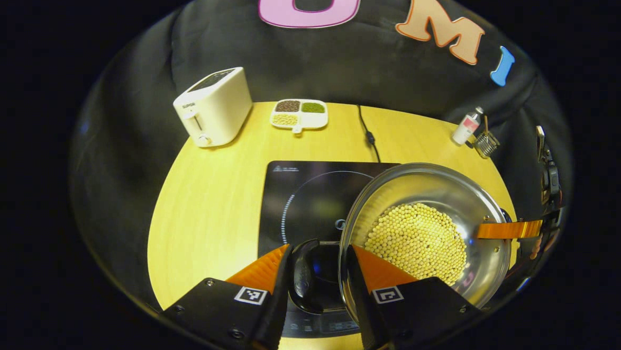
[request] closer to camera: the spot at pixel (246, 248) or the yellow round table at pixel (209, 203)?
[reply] the spot at pixel (246, 248)
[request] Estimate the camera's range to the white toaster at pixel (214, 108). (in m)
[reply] roughly 0.26 m
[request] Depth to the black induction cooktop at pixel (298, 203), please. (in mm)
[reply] roughly 243 mm
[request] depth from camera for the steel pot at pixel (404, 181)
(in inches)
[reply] roughly 7 in
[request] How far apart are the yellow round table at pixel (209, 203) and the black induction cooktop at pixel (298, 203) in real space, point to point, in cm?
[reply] roughly 17 cm
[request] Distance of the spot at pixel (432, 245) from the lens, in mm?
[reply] roughly 166 mm
